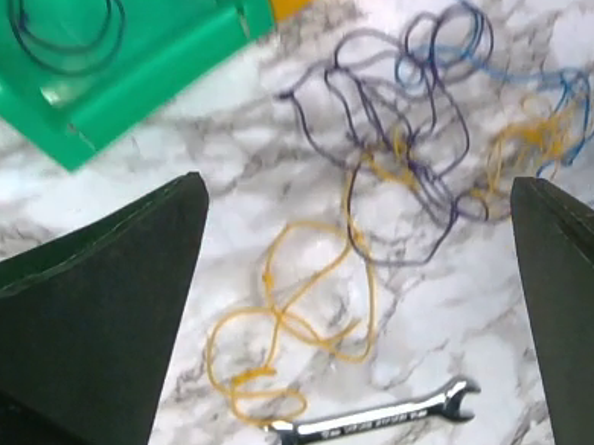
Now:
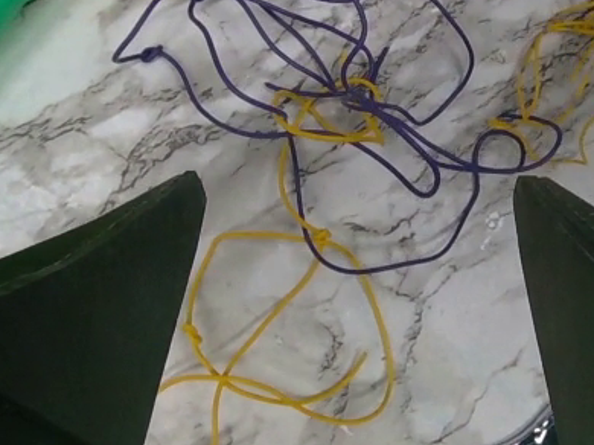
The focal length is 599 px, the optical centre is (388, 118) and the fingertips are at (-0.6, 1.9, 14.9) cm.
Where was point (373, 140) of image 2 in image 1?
[401, 181]
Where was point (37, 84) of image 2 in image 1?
[211, 96]
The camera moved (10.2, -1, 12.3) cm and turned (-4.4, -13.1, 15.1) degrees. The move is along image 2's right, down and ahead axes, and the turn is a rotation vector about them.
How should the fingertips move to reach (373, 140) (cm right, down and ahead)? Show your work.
Match in image 1: (401, 181)
Lens distortion: small
With the camera's turn undone = (401, 181) rotated by (4.4, 13.1, -15.1) degrees = (550, 112)
Parallax in x = 550 - 373 = 177 px
Pixels from centre = 550 - 388 = 162 px
Depth = (focal length · move right - pixels from centre · move ahead) / parallax = (599 · 10.2 - 162 · 12.3) / 177 = (6109.8 - 1992.6) / 177 = 4117.2 / 177 = 23.3 cm
Right of the camera = (x - centre x) · depth / focal length = (373 - 388) · 23.3 / 599 = -0.6 cm
Down from the camera = (y - centre y) · depth / focal length = (140 - 118) · 23.3 / 599 = 0.9 cm
Offset = (right, down, depth) - fingertips = (-0.6, 0.9, 23.3) - (-0.6, 1.9, 14.9) = (0.0, -1.0, 8.4) cm
Is that point where the fingertips would close? no
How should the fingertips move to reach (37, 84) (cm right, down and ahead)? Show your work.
Match in image 1: (211, 96)
Lens distortion: small
With the camera's turn undone = (211, 96) rotated by (4.4, 13.1, -15.1) degrees = (345, 80)
Parallax in x = 345 - 37 = 308 px
Pixels from centre = 345 - 388 = -43 px
Depth = (focal length · move right - pixels from centre · move ahead) / parallax = (599 · 10.2 - (-43) · 12.3) / 308 = (6109.8 - (-528.9)) / 308 = 6638.7 / 308 = 21.6 cm
Right of the camera = (x - centre x) · depth / focal length = (37 - 388) · 21.6 / 599 = -12.7 cm
Down from the camera = (y - centre y) · depth / focal length = (84 - 118) · 21.6 / 599 = -1.2 cm
Offset = (right, down, depth) - fingertips = (-12.7, -1.2, 21.6) - (-0.6, 1.9, 14.9) = (-12.1, -3.1, 6.7) cm
Is that point where the fingertips would close? no
